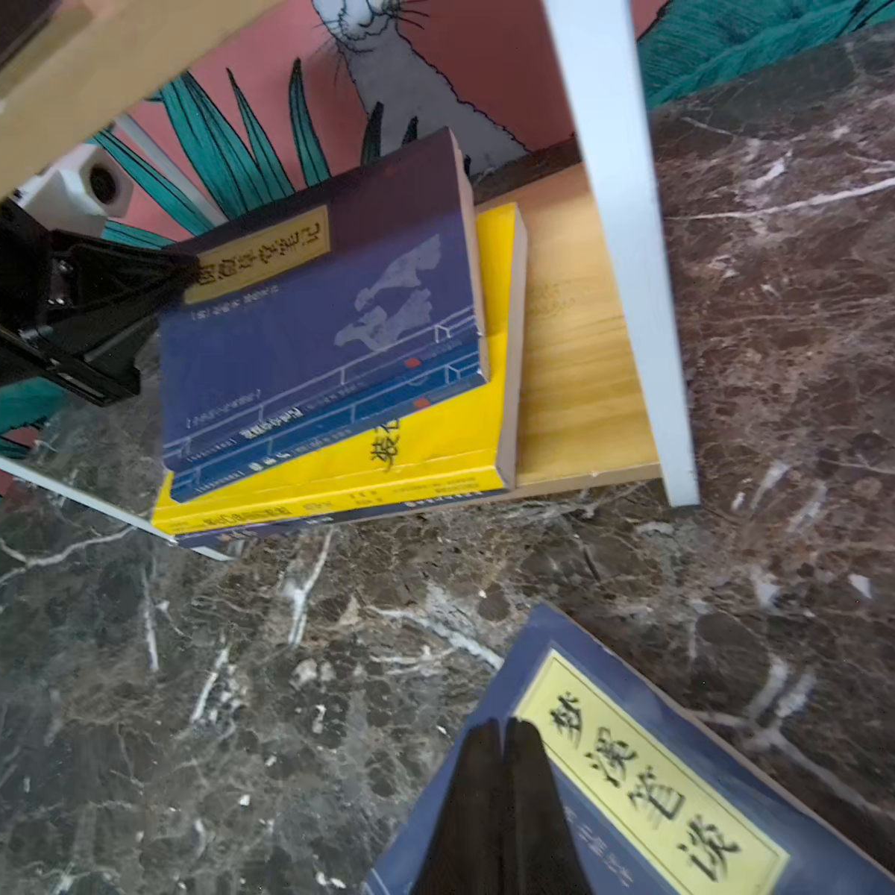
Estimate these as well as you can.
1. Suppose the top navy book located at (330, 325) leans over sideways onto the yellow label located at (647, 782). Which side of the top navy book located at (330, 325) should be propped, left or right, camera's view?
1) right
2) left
1
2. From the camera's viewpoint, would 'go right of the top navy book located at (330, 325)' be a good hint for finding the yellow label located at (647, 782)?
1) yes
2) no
1
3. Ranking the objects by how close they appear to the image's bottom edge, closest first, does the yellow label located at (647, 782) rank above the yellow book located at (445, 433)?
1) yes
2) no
1
